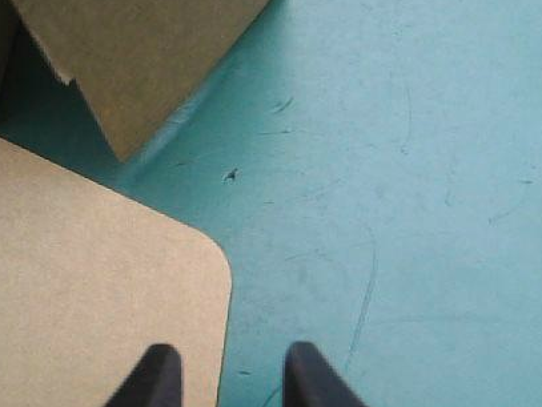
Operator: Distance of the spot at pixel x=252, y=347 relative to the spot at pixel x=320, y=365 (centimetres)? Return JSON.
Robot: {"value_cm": 11.7}
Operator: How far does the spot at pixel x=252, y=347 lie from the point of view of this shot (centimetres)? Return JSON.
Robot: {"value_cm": 22.0}
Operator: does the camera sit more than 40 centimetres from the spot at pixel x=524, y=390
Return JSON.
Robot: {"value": false}
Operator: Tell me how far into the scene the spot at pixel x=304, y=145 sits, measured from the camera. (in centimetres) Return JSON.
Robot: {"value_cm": 24.1}
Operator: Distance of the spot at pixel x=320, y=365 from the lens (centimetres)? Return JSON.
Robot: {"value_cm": 10.6}
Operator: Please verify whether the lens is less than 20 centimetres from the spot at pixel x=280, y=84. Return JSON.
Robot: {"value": false}
